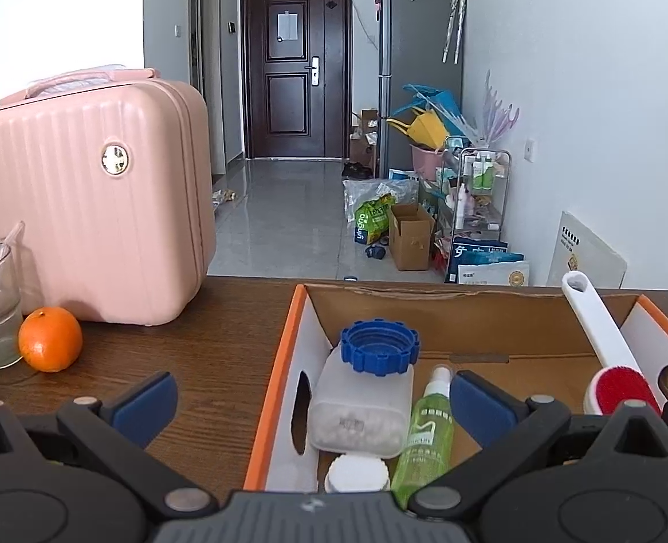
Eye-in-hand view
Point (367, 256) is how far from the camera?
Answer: 7.9 feet
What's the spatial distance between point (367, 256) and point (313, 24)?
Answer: 9.8 feet
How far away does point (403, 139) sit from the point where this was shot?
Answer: 9.1 feet
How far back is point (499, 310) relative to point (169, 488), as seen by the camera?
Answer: 1.0 feet
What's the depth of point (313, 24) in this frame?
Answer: 13.1 feet
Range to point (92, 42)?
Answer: 6.9 feet
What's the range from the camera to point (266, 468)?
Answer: 0.6 feet
